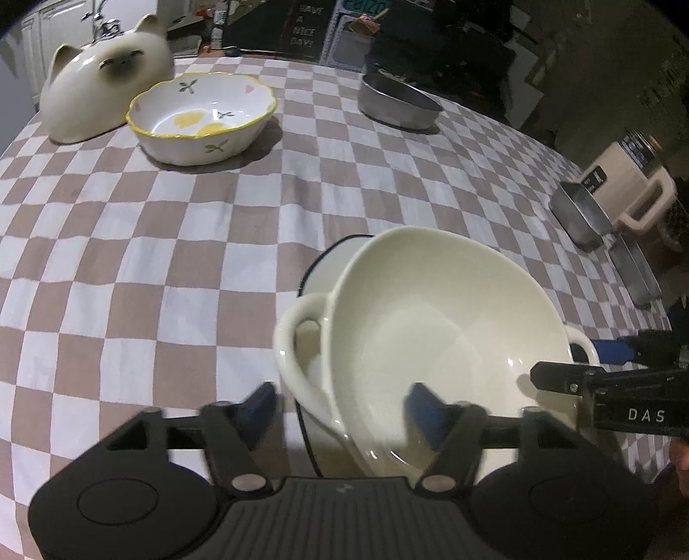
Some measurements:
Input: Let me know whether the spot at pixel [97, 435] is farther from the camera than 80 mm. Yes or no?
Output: yes
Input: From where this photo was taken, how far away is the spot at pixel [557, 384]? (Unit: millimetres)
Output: 167 mm, roughly.
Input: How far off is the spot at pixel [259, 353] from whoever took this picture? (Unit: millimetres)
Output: The depth is 193 mm.
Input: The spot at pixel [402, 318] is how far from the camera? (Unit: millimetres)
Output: It's 198 mm away.
